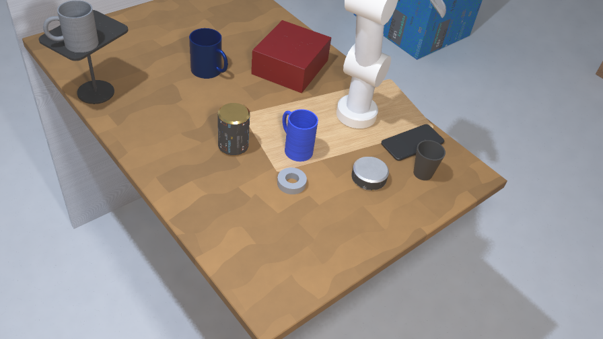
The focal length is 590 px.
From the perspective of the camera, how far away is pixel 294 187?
134.3 centimetres

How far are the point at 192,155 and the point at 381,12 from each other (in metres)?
0.549

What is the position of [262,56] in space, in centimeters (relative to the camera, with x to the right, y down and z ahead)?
(-10.6, -30.4, 158.5)

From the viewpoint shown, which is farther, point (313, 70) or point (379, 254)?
point (313, 70)

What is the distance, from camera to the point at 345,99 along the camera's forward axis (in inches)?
61.14

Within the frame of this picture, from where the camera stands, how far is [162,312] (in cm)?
206.6

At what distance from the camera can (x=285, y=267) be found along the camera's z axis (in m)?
1.214

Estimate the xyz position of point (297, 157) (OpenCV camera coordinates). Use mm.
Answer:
(-10, -28, 1418)

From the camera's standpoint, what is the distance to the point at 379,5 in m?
1.218

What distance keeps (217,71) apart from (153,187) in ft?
1.424

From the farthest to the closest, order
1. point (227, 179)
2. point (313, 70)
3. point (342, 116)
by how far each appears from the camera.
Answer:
point (313, 70), point (342, 116), point (227, 179)

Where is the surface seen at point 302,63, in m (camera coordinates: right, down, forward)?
(0.003, -0.281, 1.567)

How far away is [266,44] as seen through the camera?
161.0 cm

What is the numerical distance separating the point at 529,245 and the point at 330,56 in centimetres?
128.1

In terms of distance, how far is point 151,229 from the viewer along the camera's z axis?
7.566ft

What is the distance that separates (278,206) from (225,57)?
0.467m

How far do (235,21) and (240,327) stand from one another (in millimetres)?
1034

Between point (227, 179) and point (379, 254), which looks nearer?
point (379, 254)

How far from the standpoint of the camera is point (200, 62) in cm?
157.4

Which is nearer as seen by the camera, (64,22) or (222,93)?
(64,22)

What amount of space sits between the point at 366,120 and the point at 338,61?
0.295 m

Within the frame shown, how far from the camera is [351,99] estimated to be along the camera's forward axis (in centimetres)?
150.0

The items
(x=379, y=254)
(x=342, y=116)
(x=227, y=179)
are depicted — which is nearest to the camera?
(x=379, y=254)
